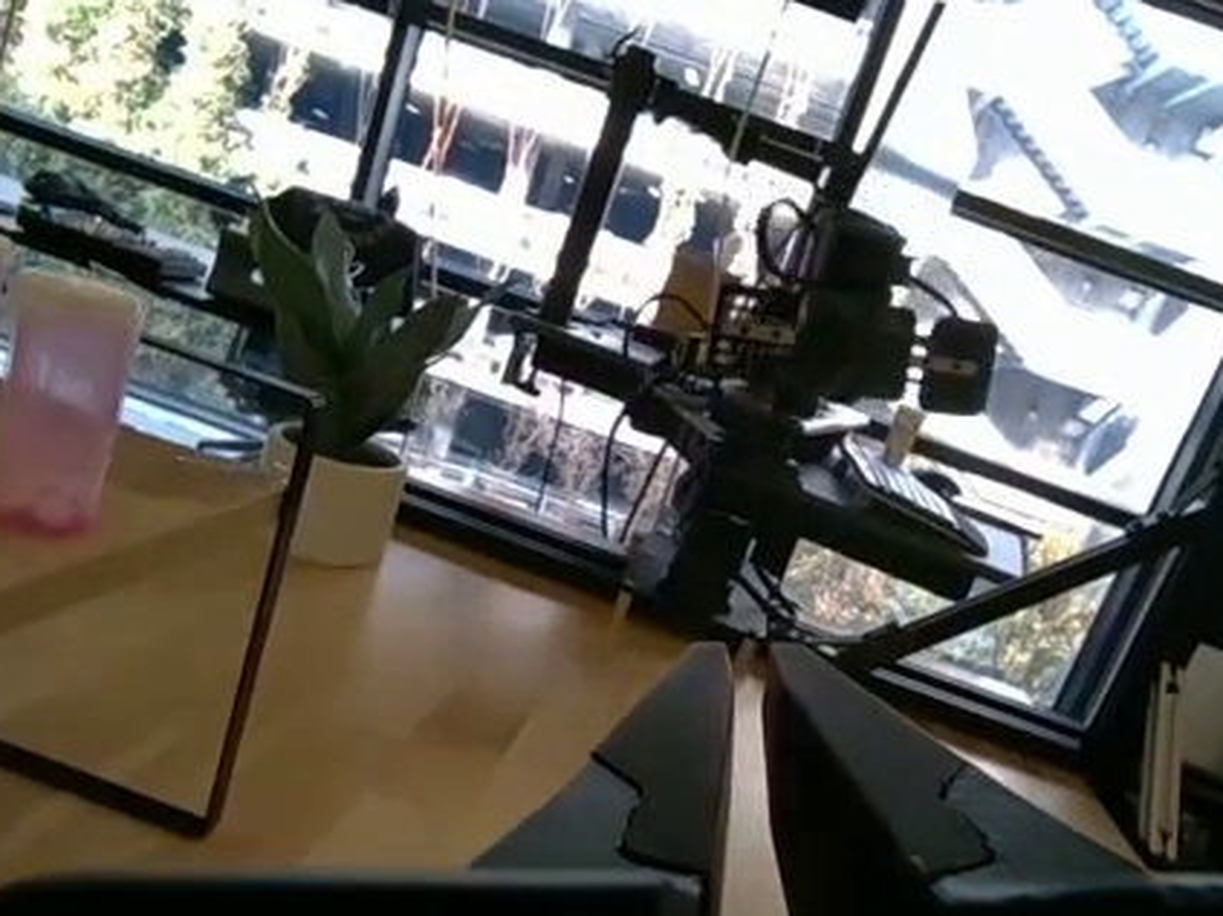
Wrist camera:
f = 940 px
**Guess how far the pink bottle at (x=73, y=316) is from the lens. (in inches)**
8.8 inches.

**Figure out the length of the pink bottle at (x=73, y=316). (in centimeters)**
6.4 centimeters.

